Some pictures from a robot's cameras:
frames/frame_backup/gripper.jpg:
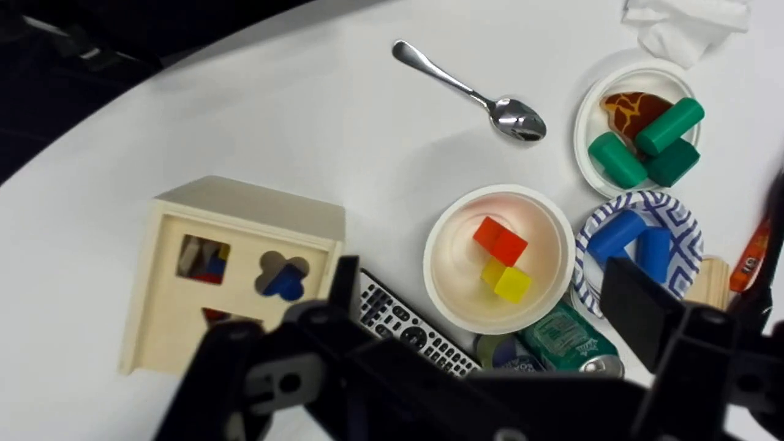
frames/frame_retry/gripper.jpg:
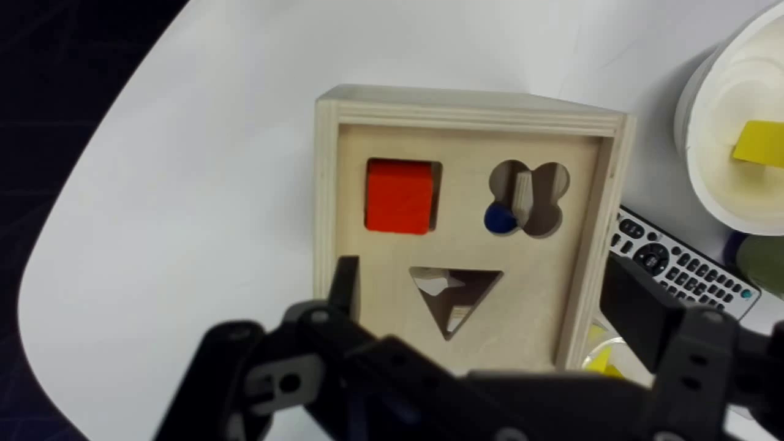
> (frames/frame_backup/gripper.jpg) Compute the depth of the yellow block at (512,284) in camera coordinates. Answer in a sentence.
The yellow block at (512,284) is at a depth of 43.6 centimetres.
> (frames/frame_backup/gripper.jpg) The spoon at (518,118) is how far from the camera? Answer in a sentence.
The picture puts the spoon at (518,118) at a depth of 45.4 centimetres.
